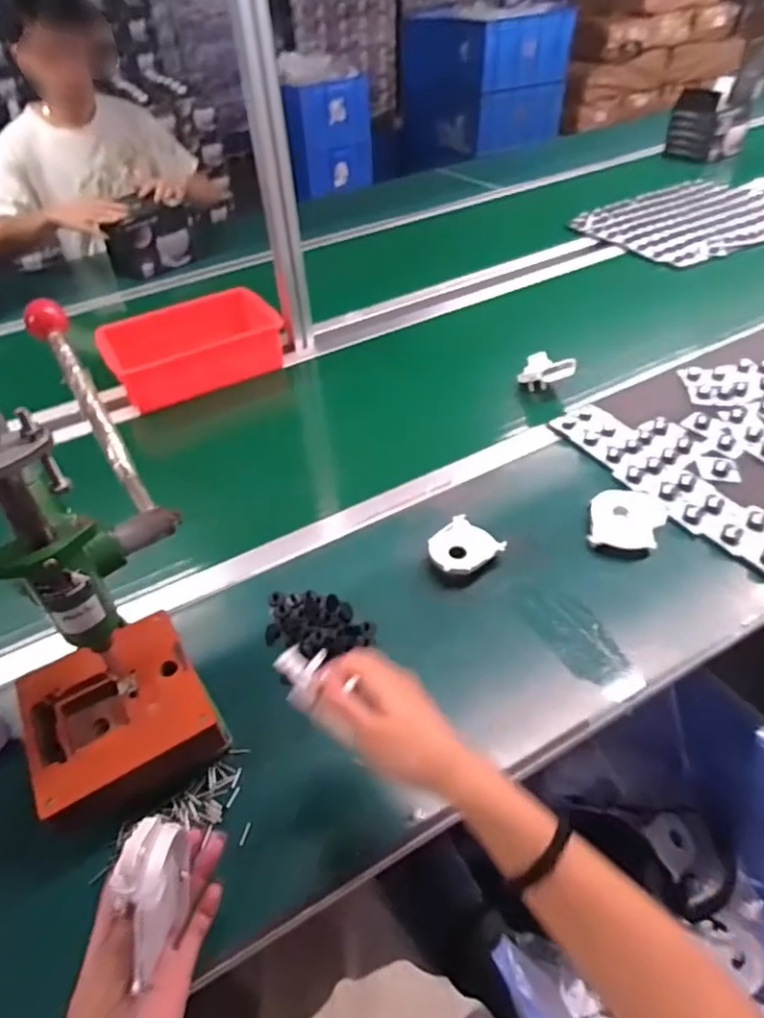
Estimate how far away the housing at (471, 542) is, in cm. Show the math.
Edge pixels: (439, 571), (486, 530)
Real size ≈ 7.4 cm
Size in the image = √((486 − 439)² + (571 − 530)²) = 62 px
Focal length ≈ 600 px
Depth = focal length × real size ÷ size in the image = 600 × 7.4 ÷ 62 = 71.6 cm
